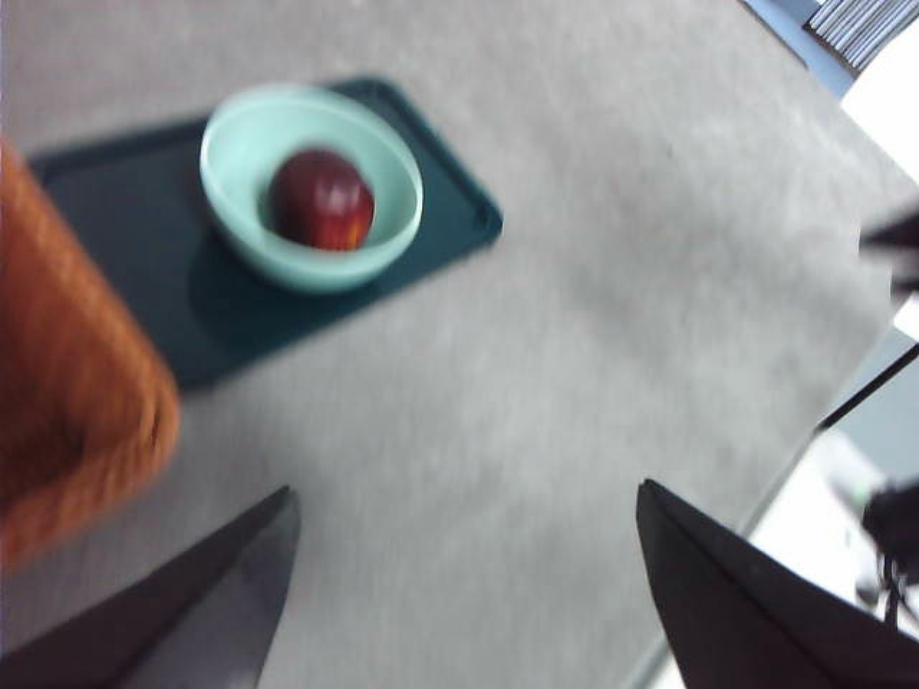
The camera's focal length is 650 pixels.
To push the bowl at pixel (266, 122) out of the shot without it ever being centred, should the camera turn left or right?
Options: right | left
right
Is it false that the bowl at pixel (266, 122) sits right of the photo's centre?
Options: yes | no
yes
